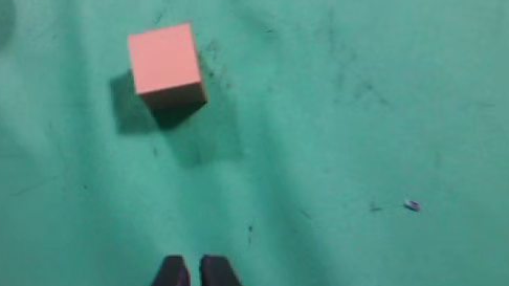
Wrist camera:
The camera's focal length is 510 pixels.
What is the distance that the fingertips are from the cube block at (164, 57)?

I estimate 0.141 m.

